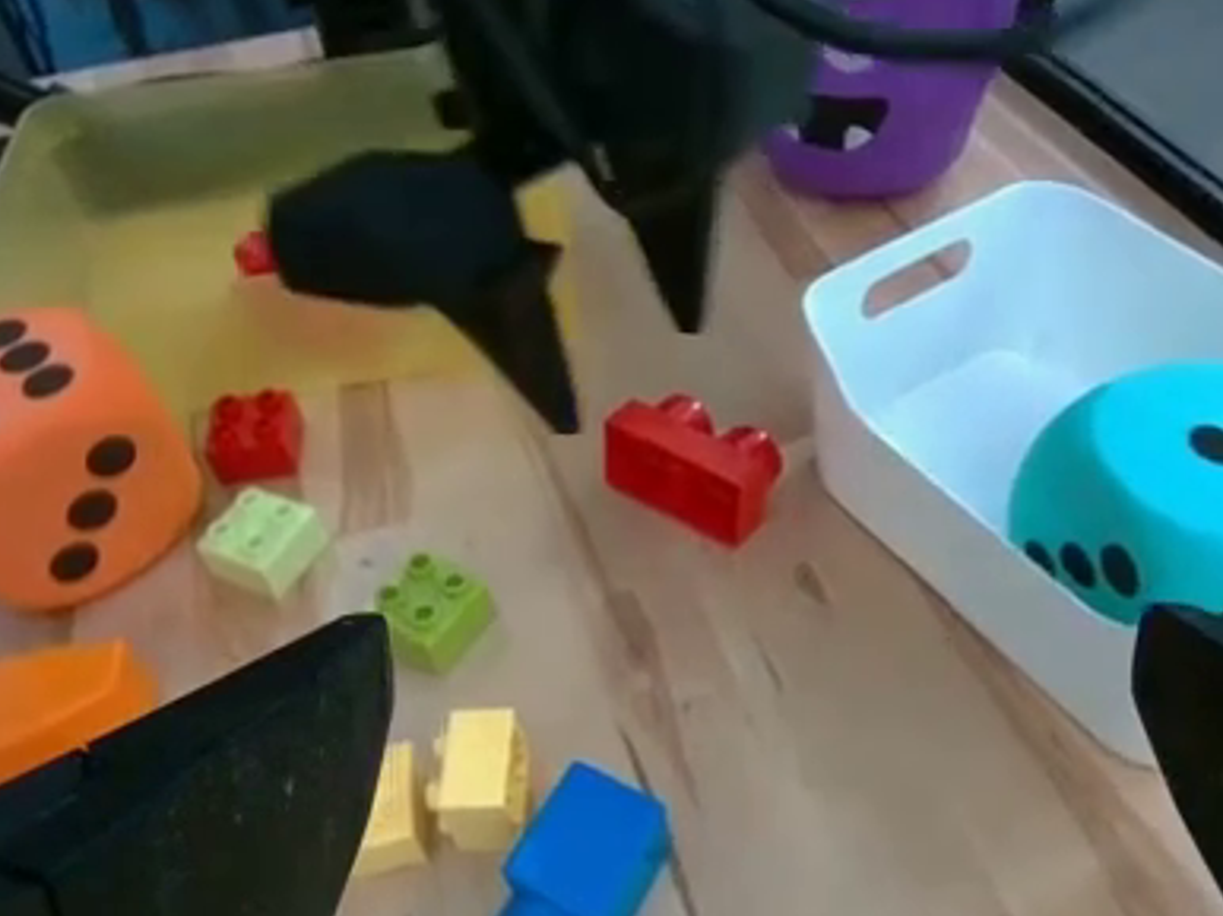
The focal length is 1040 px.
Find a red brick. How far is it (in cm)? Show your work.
Position in the image: (695, 458)
Edges: (603, 424), (767, 499)
Size in pixels = √((767 − 603)² + (499 − 424)²) = 180 px
Real size ≈ 6.8 cm
Depth = focal length × real size / size in pixels = 1040 × 6.8 / 180 = 39.3 cm
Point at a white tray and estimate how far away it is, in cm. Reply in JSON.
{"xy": [955, 448], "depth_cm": 41.9}
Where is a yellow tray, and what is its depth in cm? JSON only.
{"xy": [128, 163], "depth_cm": 53.6}
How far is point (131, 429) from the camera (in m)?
0.356
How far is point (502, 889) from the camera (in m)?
0.308
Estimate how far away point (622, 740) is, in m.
0.341
